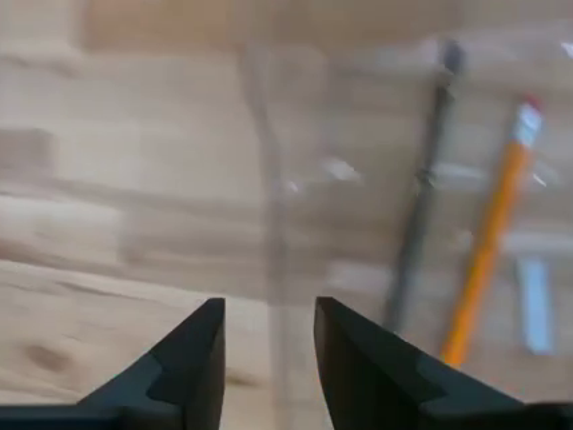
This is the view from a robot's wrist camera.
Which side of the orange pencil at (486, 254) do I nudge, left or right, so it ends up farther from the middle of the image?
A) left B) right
A)
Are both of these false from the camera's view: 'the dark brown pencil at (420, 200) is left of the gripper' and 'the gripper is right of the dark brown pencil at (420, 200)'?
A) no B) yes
B)
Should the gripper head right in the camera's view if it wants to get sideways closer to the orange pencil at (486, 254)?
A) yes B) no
A)
